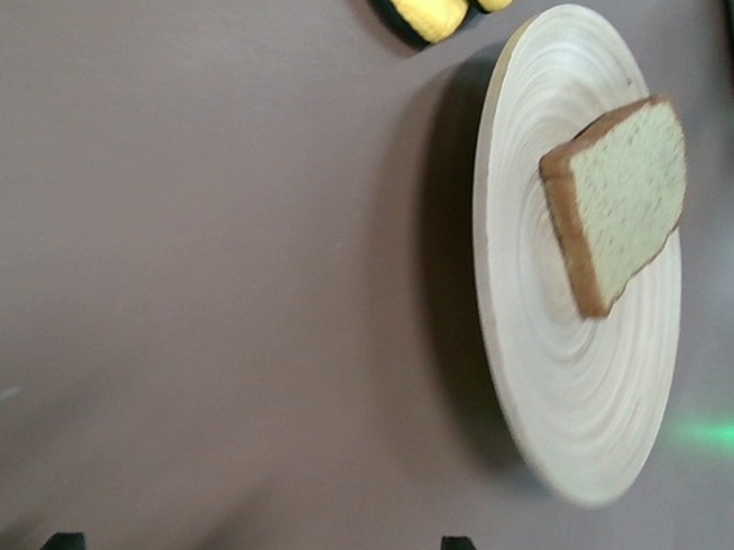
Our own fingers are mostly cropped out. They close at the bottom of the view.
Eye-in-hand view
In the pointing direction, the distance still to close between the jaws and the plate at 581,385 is 8 inches.
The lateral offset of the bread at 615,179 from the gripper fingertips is 8 inches right.
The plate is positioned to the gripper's right.
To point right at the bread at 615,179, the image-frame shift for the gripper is up.
